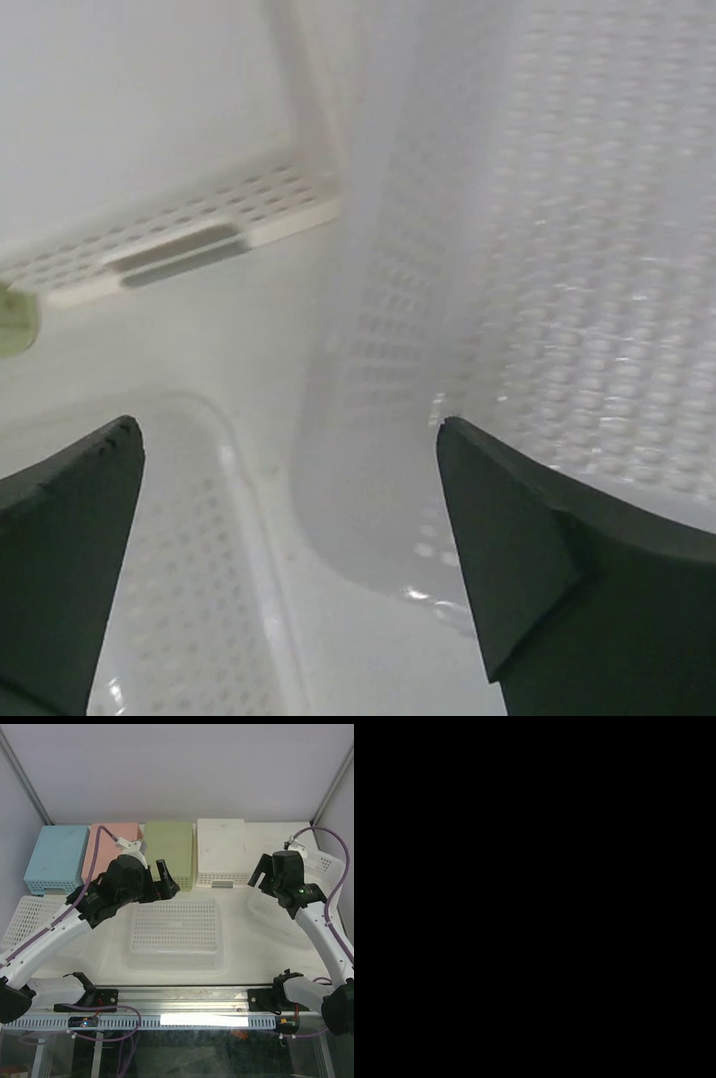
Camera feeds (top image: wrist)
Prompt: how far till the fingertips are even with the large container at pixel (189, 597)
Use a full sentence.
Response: Ignoring sideways offset, the large container at pixel (189, 597) is ahead of the fingertips along the gripper's pointing direction by 3.0 cm.

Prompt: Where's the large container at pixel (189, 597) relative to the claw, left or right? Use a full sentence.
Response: To line up with the large container at pixel (189, 597), the gripper must shift left.

